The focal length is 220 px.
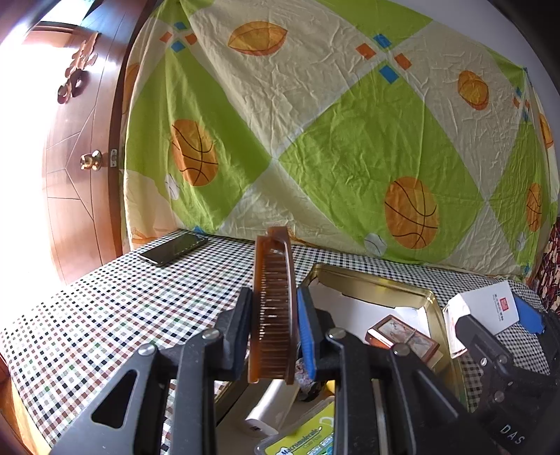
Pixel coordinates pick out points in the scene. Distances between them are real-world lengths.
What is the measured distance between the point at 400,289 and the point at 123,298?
16.11 inches

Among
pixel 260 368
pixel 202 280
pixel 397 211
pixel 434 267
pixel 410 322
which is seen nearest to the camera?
pixel 260 368

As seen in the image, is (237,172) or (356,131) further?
(237,172)

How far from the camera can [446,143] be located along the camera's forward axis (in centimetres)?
32.6

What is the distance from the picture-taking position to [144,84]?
38.1cm

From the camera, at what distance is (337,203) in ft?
1.429

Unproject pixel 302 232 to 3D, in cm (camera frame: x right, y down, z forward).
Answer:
(6.6, -1.7, 48.9)

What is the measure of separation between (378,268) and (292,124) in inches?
13.94

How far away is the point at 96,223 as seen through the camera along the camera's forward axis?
0.534 meters

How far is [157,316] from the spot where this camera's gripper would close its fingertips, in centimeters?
19.4

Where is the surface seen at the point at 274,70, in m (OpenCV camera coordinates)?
(0.002, -0.359, 0.352)

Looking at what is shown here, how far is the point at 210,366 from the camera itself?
64 mm

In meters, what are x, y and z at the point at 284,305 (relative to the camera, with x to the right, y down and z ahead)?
(0.006, 0.036, 0.113)

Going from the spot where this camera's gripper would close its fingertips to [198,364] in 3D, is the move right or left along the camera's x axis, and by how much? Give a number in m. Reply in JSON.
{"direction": "left", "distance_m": 0.025}

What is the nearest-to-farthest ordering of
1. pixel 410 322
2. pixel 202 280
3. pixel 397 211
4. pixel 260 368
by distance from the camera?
pixel 260 368 → pixel 410 322 → pixel 202 280 → pixel 397 211

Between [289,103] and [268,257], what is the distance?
378 millimetres

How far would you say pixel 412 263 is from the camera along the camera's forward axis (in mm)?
449

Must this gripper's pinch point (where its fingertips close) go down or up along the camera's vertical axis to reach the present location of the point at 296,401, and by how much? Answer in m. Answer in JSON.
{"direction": "down", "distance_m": 0.105}

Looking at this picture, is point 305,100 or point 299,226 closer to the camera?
point 305,100

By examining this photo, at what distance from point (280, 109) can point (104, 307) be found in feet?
1.548

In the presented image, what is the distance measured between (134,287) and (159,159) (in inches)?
13.91

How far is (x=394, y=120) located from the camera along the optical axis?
0.342 m

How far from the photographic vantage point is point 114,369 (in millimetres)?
142

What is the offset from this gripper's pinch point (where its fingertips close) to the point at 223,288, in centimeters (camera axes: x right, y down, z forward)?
(-7.8, 4.2, 19.0)

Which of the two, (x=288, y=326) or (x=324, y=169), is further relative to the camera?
(x=324, y=169)

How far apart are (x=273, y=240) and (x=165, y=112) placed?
0.508 m

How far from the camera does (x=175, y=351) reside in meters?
0.071
